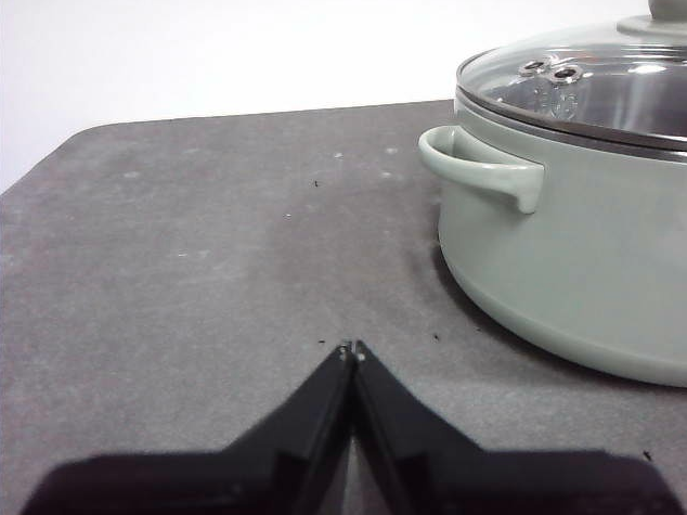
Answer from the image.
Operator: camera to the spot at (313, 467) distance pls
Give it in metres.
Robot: Approximately 0.078 metres.
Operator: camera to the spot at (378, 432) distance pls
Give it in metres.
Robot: Approximately 0.085 metres.
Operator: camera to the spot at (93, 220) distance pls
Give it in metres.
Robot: Approximately 0.468 metres.
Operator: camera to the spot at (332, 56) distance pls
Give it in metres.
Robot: Approximately 0.724 metres.
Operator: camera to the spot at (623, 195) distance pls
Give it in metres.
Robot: Approximately 0.206 metres.
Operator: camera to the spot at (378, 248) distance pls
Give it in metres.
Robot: Approximately 0.402 metres.
